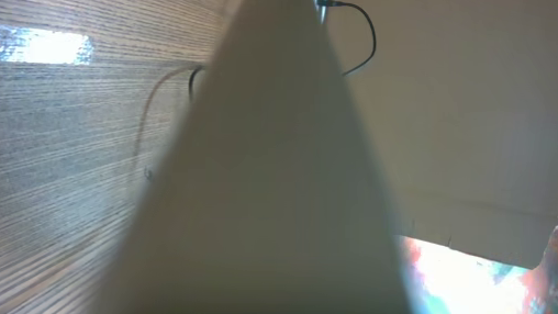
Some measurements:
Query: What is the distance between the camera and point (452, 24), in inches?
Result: The depth is 30.7 in.
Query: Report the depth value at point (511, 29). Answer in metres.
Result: Roughly 0.755 m.
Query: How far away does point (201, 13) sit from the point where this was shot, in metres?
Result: That's 0.348 m.
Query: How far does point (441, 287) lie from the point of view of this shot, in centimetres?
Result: Its depth is about 226.0 cm.
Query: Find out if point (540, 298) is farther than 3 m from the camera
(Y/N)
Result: N.
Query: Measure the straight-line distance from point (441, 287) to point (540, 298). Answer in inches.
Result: 21.5 in or so.
